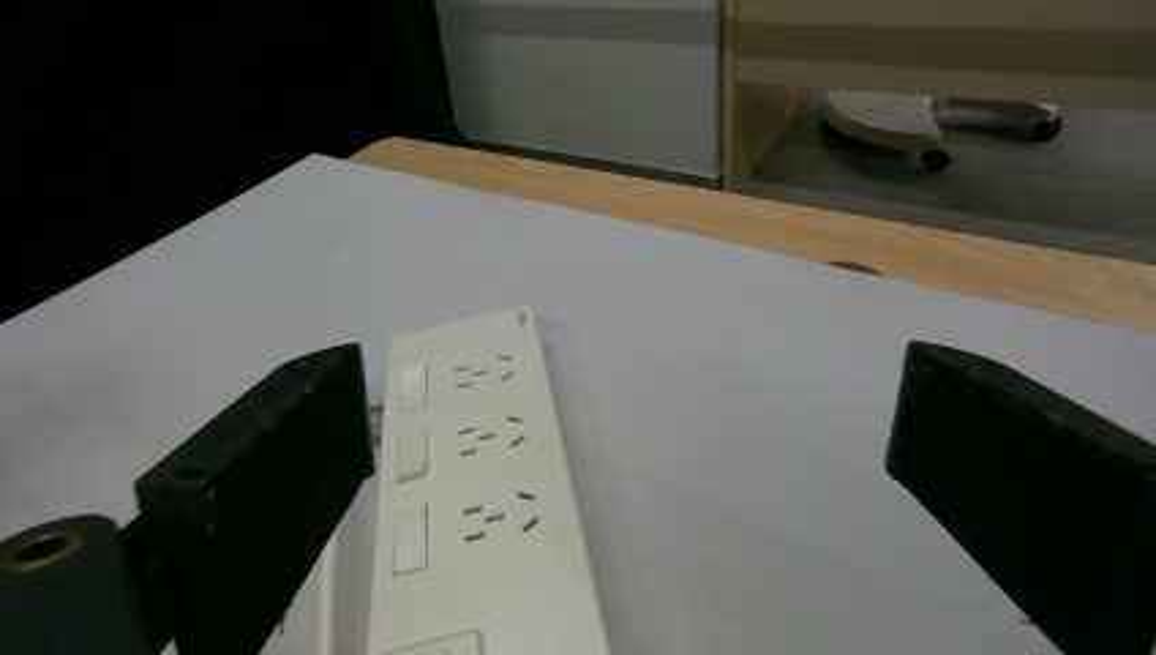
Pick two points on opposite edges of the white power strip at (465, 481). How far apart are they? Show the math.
Physical size ≈ 8.7 cm
Edges: (380, 481), (571, 481)
Apparent size = 571 − 380 = 191 px
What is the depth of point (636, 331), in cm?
35.4
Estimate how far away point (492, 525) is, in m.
0.242
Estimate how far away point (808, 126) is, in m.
1.840
